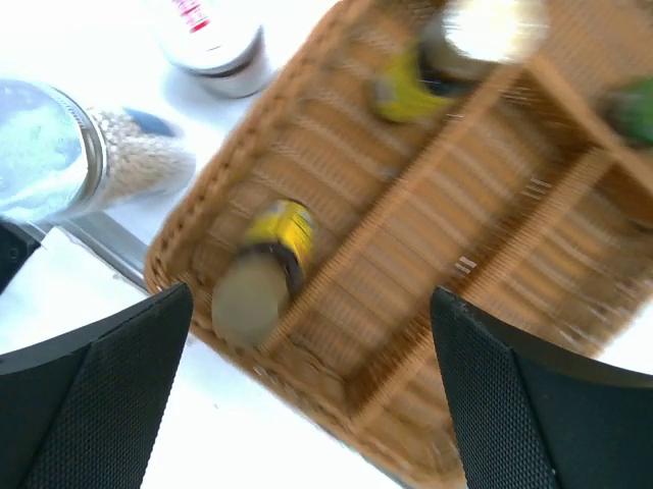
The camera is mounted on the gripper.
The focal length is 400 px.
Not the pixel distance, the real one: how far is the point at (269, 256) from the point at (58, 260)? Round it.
0.21 m.
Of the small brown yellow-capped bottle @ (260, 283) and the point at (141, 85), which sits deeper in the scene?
The point at (141, 85).
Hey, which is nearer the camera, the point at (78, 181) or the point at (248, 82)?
The point at (78, 181).
